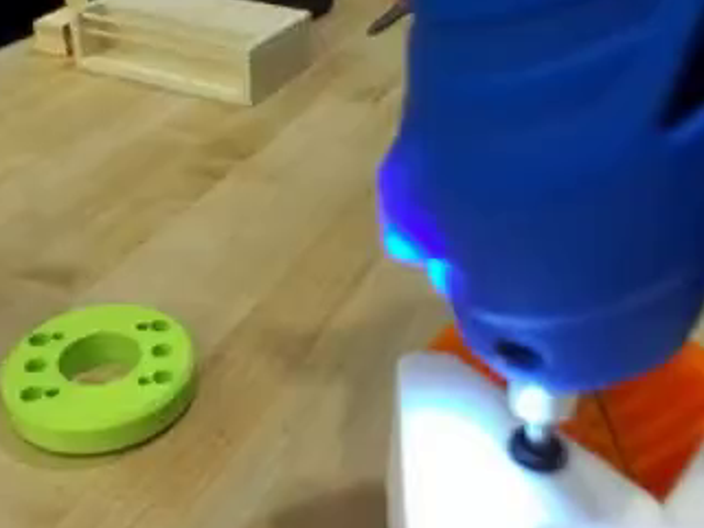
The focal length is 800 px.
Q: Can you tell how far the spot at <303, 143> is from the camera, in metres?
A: Maybe 0.619 metres.
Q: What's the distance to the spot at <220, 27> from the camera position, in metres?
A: It's roughly 0.679 metres from the lens.
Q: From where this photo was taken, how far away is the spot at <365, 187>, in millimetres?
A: 568 millimetres.
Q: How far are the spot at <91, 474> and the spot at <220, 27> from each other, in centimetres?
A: roughly 44.1 centimetres
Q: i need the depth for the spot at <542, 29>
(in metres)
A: Looks like 0.101 metres.
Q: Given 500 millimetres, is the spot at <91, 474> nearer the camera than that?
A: Yes
